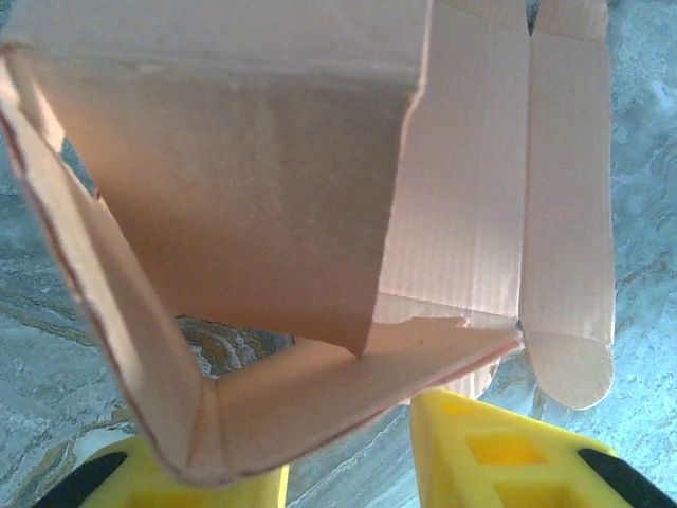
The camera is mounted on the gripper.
(1) What's the z-distance of pixel x=445, y=140 from the camera?
Solution: 17.6cm
(2) What's the z-distance of pixel x=529, y=260 from the camera?
Solution: 17.4cm
(3) What's the z-distance of pixel x=633, y=262 from the camera?
Solution: 19.2cm
